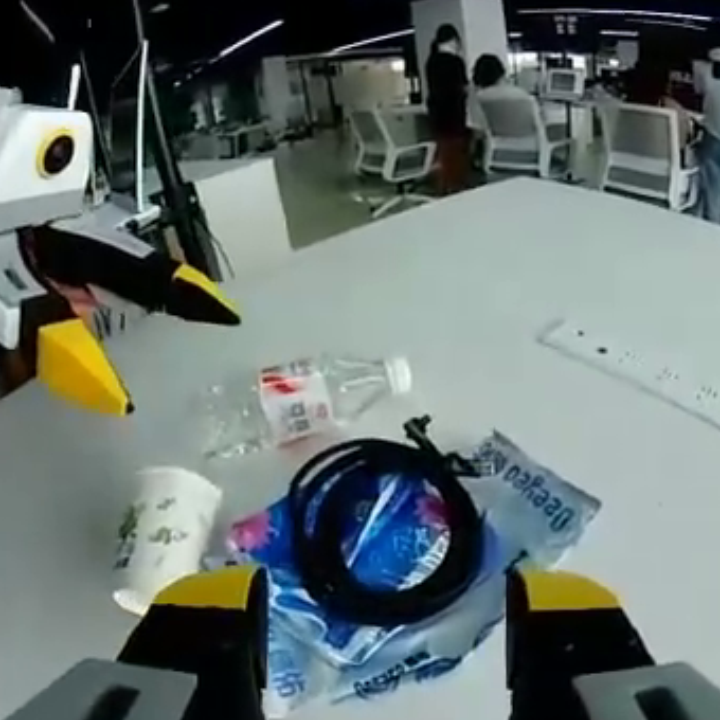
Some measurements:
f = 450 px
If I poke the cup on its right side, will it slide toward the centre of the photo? No
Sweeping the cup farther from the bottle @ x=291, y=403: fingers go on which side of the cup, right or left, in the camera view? Right
